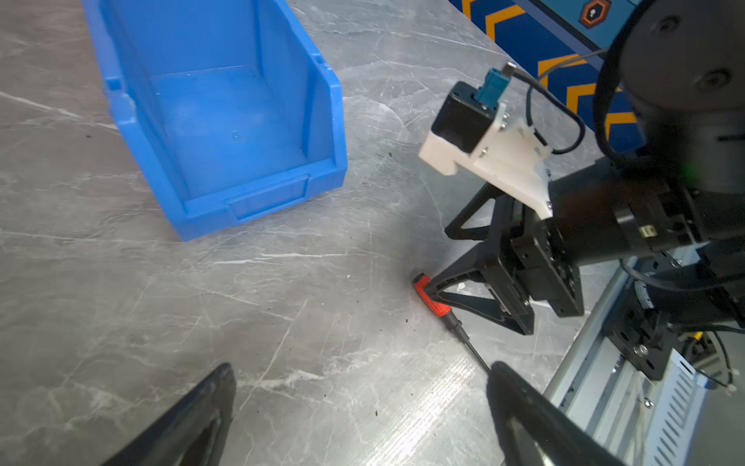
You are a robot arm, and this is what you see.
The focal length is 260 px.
What is the separation between the fingertips and the blue bin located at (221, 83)? Measure in inches.
14.8
